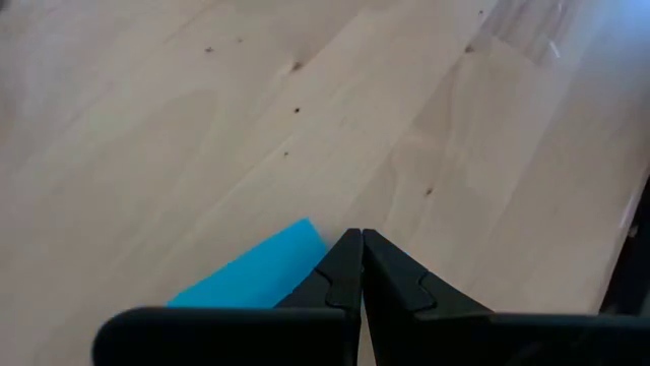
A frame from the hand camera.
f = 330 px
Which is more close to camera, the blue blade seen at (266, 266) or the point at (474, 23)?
blue blade seen at (266, 266)
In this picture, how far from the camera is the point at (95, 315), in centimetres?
8.4
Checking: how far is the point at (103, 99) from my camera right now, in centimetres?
10.2
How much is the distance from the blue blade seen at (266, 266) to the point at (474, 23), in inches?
4.7
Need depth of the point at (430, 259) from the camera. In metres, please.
0.099
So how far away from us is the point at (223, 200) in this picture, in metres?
0.097
